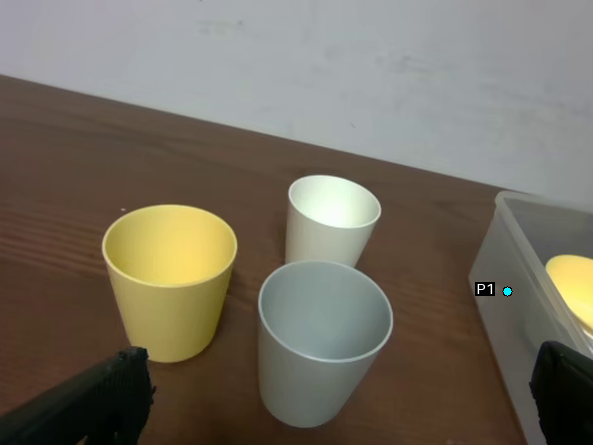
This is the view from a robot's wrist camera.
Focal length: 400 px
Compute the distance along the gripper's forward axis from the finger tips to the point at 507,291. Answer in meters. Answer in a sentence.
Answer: Only counting the approach direction, the point at 507,291 is forward of the fingertip plane by 0.193 m.
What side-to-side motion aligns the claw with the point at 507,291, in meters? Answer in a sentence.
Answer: For the fingers to line up with the point at 507,291, the hand should shift 0.139 m to the right.
